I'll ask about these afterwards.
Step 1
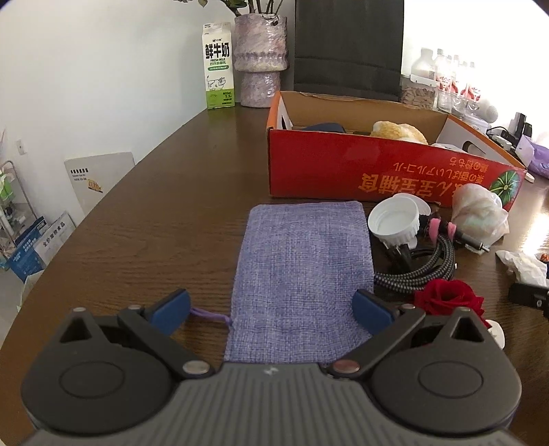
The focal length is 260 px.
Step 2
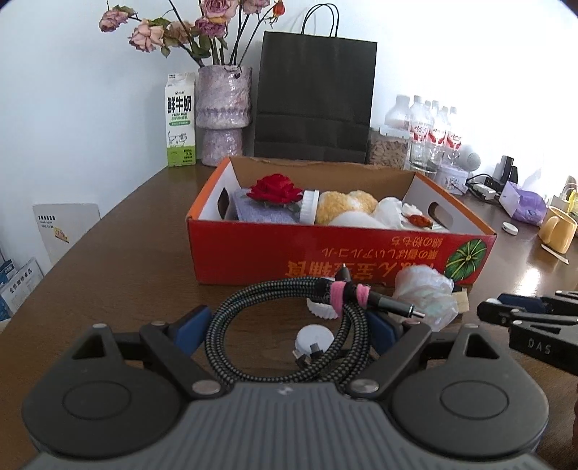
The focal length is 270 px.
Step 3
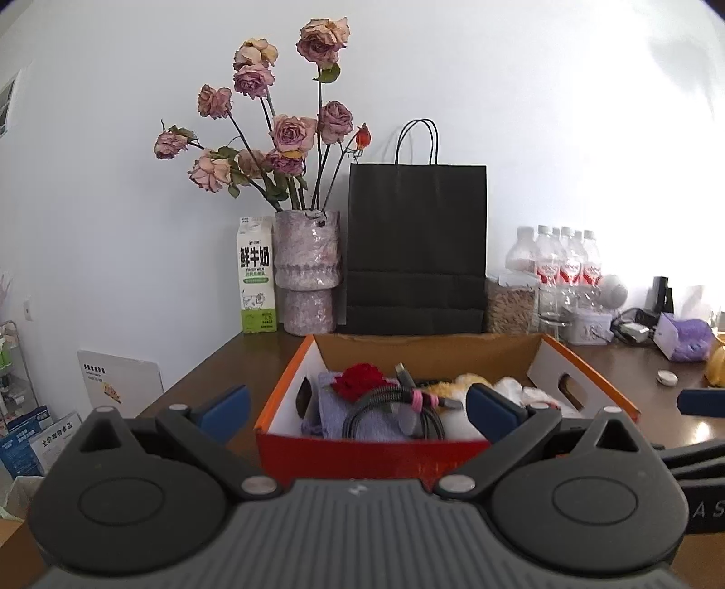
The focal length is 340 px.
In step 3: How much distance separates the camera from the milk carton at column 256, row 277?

65.8 cm.

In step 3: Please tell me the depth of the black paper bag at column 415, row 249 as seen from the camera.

60.4 cm.

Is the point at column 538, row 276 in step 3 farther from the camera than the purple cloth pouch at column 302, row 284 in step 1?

Yep.

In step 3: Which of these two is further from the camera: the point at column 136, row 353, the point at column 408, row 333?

The point at column 136, row 353.

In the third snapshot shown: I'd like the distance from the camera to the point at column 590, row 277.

62.4 cm.

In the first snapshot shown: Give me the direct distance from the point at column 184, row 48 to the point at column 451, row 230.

77.9 cm.

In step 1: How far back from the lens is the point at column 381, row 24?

40.6 cm.

